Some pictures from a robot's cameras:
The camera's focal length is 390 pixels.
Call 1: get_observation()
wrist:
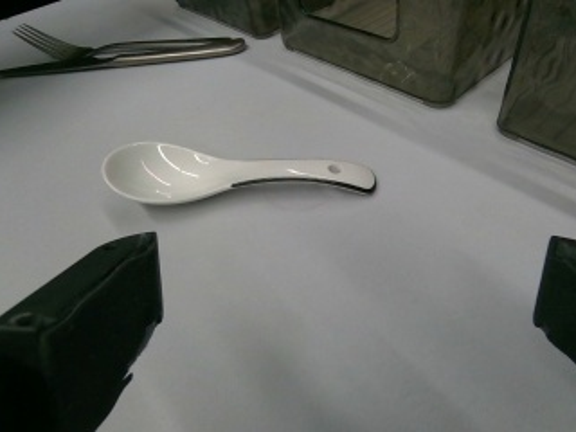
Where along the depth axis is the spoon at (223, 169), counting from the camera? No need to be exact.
204 mm
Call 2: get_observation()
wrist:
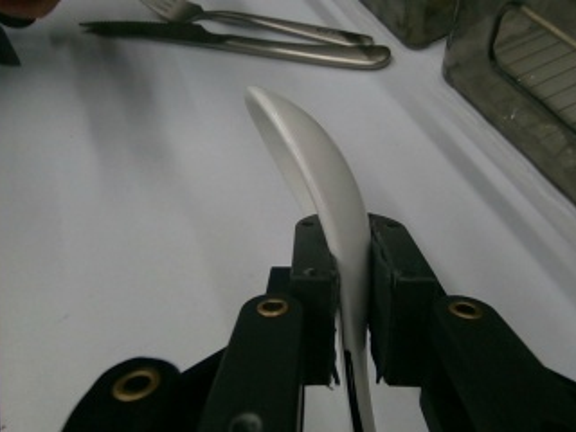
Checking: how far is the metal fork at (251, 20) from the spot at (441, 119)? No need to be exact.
150 mm
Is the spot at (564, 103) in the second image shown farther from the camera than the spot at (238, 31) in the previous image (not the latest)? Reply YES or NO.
NO
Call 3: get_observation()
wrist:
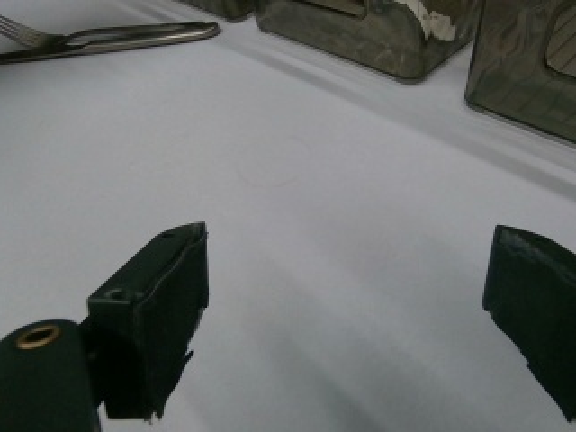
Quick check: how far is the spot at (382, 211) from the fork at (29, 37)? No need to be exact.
372 mm
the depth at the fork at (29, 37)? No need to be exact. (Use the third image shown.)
362 mm
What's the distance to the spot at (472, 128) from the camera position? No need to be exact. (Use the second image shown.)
197 mm
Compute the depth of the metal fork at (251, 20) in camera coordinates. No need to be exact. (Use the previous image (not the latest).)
268 mm
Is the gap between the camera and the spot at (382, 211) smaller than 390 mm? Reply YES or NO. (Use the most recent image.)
YES
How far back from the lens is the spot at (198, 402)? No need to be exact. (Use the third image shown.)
131 mm
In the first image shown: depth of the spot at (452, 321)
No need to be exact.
135 mm
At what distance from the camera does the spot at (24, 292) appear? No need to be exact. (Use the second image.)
199 mm
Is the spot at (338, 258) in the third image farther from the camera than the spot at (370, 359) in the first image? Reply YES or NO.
YES
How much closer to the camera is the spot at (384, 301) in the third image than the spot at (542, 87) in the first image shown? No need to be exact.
29 mm
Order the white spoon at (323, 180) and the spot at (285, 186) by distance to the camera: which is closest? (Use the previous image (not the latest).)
the white spoon at (323, 180)
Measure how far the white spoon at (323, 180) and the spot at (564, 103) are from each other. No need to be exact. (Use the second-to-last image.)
175 mm
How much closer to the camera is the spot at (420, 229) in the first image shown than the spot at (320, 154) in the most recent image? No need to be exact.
33 mm
